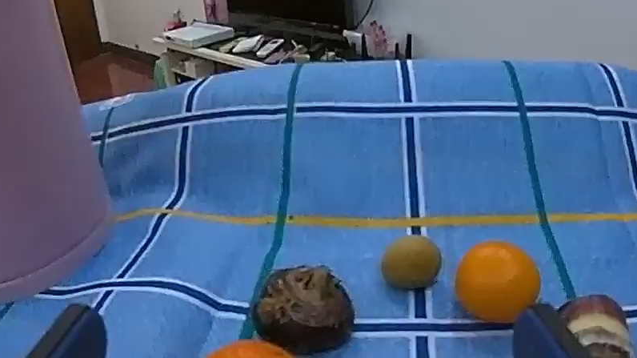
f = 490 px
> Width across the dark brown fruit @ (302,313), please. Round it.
4 centimetres, roughly.
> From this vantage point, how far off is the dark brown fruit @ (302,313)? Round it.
The camera is 20 centimetres from the dark brown fruit @ (302,313).
